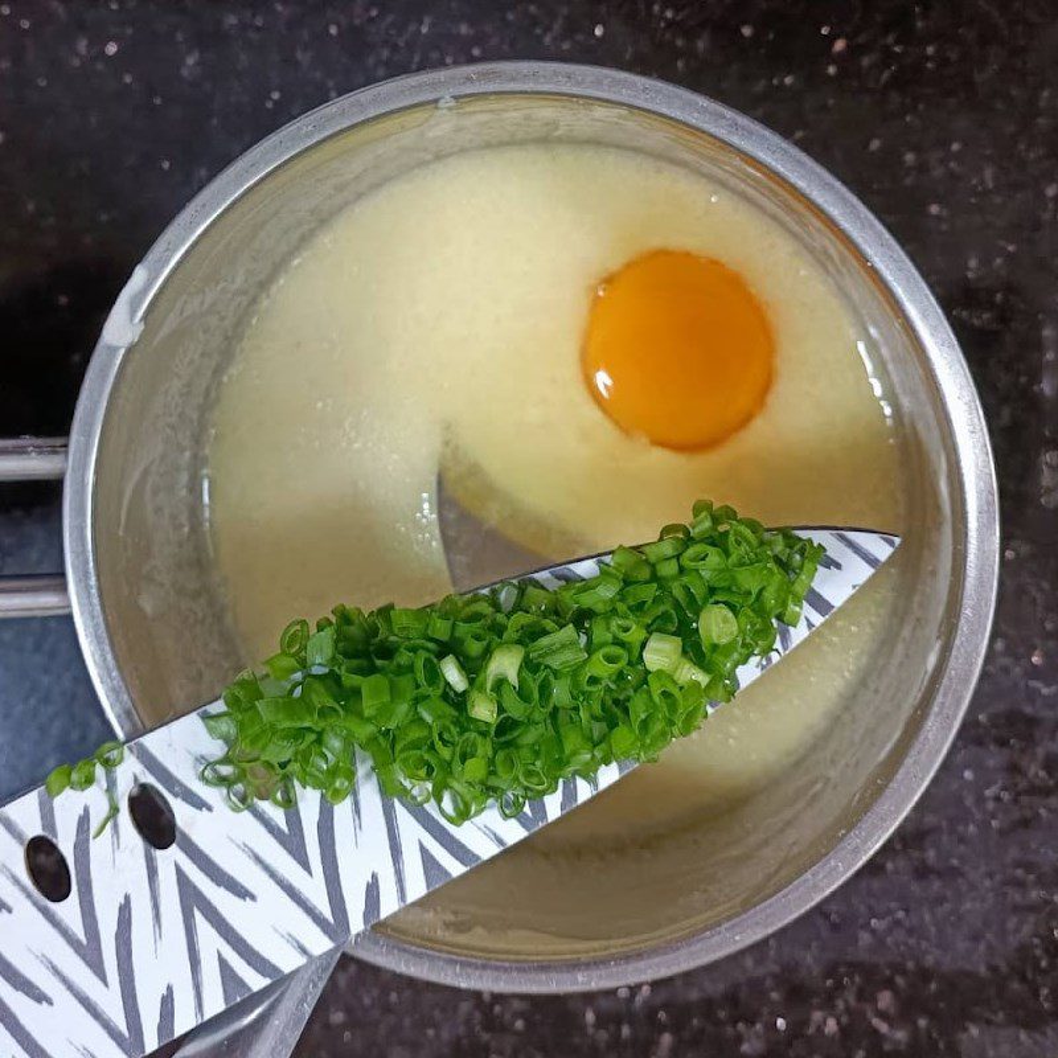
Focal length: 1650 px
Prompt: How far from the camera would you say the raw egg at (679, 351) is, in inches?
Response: 12.6 inches

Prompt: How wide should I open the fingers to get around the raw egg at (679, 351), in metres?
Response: 0.039 metres

